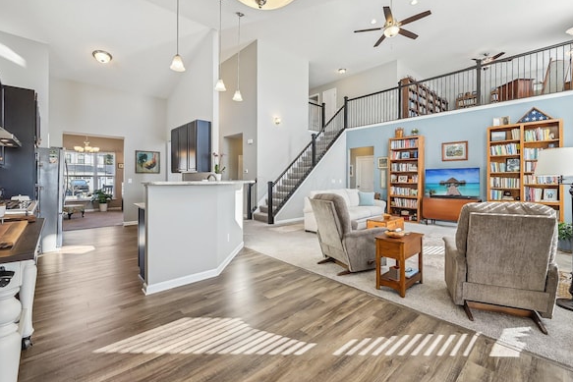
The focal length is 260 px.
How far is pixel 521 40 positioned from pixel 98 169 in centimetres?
1537

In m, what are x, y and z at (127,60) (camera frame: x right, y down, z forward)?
(-3.66, -3.02, 6.14)

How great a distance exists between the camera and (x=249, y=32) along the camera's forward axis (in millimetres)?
6952

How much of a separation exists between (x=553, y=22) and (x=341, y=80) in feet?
20.2

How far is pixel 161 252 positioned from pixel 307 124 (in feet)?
22.8

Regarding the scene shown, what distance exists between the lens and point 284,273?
3.43m

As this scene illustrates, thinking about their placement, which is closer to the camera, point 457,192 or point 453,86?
point 457,192

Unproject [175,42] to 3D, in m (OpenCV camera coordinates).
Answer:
(-2.48, -3.34, 5.93)

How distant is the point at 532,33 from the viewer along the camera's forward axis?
23.7 ft

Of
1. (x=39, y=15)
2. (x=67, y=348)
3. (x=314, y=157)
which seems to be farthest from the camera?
(x=314, y=157)

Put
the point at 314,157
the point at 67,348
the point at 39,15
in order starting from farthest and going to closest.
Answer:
the point at 314,157 → the point at 39,15 → the point at 67,348

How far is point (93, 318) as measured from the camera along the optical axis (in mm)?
2401

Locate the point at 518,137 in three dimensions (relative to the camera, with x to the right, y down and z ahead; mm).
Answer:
(5004, -1148, 5503)

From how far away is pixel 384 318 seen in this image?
231cm

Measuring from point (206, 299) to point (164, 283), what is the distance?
576mm

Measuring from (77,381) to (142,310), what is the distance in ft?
2.83

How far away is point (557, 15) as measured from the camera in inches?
249

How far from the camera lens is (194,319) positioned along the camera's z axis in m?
2.36

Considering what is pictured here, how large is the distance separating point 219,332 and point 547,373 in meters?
2.22

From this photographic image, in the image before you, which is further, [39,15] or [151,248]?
[39,15]

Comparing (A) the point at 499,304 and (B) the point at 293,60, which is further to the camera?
(B) the point at 293,60

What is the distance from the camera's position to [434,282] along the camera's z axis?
119 inches

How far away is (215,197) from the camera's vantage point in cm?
333
